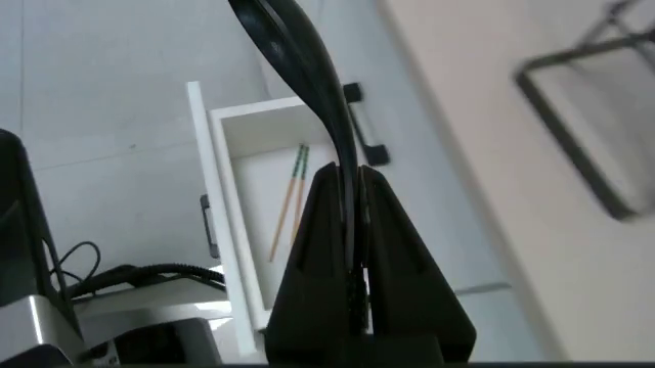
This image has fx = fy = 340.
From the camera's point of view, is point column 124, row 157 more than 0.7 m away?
Yes.
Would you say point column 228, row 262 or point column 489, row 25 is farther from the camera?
Point column 228, row 262.
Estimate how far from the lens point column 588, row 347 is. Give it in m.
Around 0.174 m.
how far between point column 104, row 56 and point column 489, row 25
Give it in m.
Around 1.231 m.
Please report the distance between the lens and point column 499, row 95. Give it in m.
Around 0.229 m.
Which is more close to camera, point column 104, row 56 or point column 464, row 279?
Point column 464, row 279.
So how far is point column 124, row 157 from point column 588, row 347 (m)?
Around 1.091 m.
